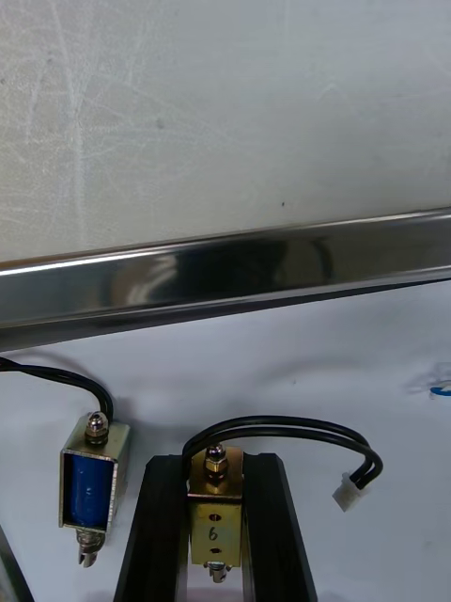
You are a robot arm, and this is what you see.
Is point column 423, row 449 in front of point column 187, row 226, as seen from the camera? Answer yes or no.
no

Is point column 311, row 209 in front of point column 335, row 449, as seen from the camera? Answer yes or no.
yes

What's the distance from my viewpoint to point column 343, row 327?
106 millimetres

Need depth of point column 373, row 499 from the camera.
124 millimetres

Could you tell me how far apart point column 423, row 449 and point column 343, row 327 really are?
53 millimetres

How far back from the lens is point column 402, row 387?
112 millimetres

